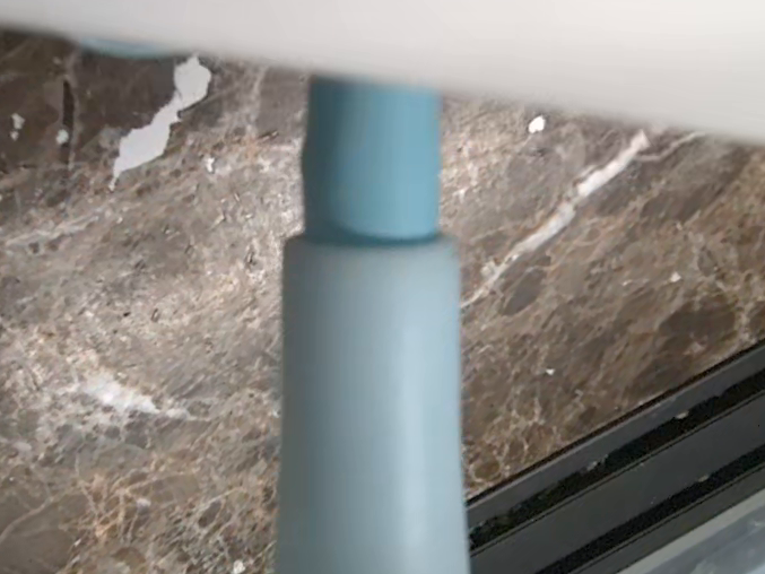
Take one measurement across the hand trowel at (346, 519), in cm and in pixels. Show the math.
Physical size ≈ 1.8 cm
Edge pixels: (277, 519), (465, 520)
Size in pixels = √((465 - 277)² + (520 - 519)²) = 188 px
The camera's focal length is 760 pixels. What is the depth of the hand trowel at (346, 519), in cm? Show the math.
Distance from the camera = focal length · physical size / size in pixels = 760 · 1.8 / 188 = 7.3 cm
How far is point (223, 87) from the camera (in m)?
0.174
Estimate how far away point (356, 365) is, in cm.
6.6
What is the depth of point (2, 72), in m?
0.160
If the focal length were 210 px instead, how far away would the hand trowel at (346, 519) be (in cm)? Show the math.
Distance from the camera = focal length · physical size / size in pixels = 210 · 1.8 / 188 = 2.0 cm
